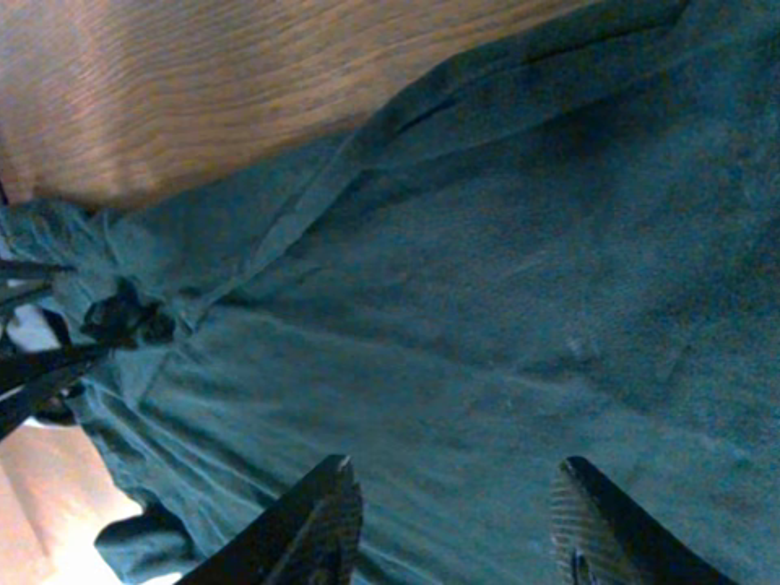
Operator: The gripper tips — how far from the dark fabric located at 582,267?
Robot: approximately 8.3 cm
